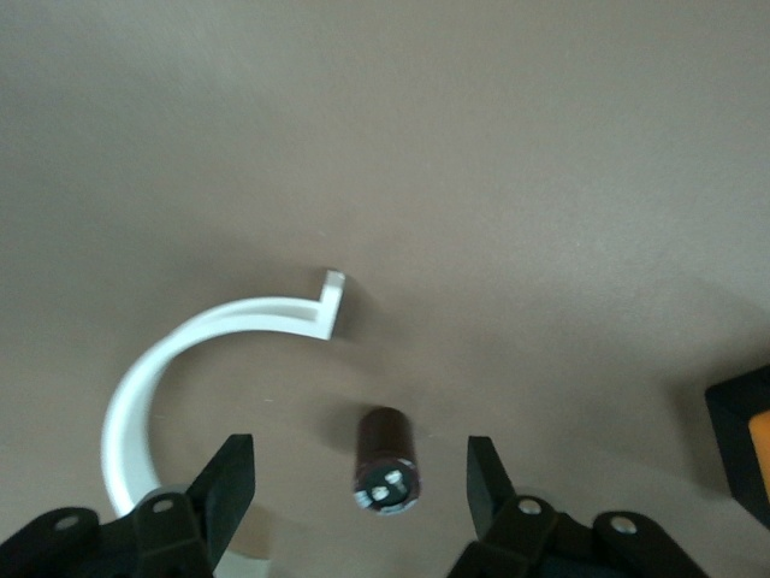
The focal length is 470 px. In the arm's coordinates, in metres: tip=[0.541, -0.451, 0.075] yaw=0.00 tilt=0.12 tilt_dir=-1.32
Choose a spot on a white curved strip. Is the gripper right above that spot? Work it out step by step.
White curved strip: pixel (149, 365)
Where the gripper would land: (363, 384)
Error right in the image ~ -0.097 m
Error up in the image ~ 0.022 m
Image right, in the arm's axes = (cos(yaw), sin(yaw)) = (cos(0.00), sin(0.00)) = (1.000, 0.000)
Image up, in the arm's axes = (-sin(yaw), cos(yaw)) = (0.000, 1.000)
Move = error right * image right + error up * image up = -0.097 * (1.000, 0.000) + 0.022 * (0.000, 1.000) = (-0.097, 0.022) m
Goal = tip + move = (0.541, -0.451) + (-0.097, 0.022) = (0.444, -0.429) m
Distance to move = sqrt((-0.097)**2 + 0.022**2) = 0.099 m
Lined up (within 0.02 m)? 0.099 >= 0.02, so no
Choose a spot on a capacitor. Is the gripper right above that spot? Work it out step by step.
Capacitor: pixel (385, 460)
Where the gripper would land: (363, 384)
Error right in the image ~ 0.009 m
Error up in the image ~ -0.016 m
Image right, in the arm's axes = (cos(yaw), sin(yaw)) = (cos(0.00), sin(0.00)) = (1.000, 0.000)
Image up, in the arm's axes = (-sin(yaw), cos(yaw)) = (0.000, 1.000)
Move = error right * image right + error up * image up = 0.009 * (1.000, 0.000) + (-0.016) * (0.000, 1.000) = (0.009, -0.016) m
Goal = tip + move = (0.541, -0.451) + (0.009, -0.016) = (0.550, -0.467) m
Distance to move = sqrt(0.009**2 + (-0.016)**2) = 0.018 m
Lined up (within 0.02 m)? 0.018 < 0.02, so yes
